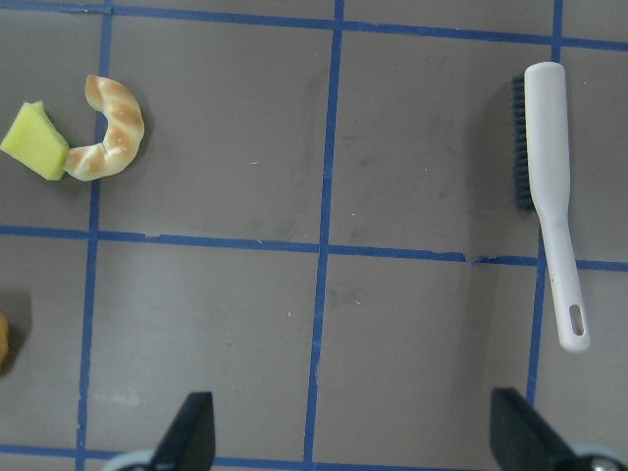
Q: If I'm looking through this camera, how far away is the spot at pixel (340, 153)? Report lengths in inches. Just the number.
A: 19.1
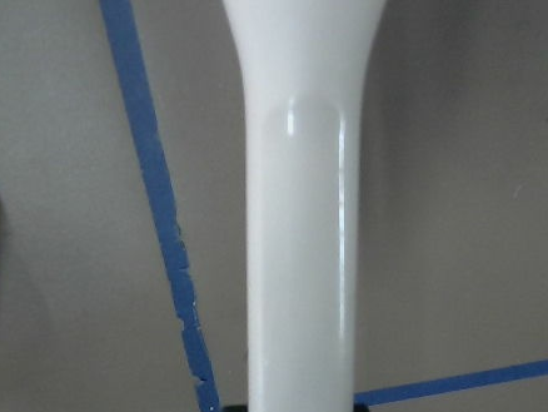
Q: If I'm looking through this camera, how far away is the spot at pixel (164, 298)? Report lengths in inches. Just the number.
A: 9.5
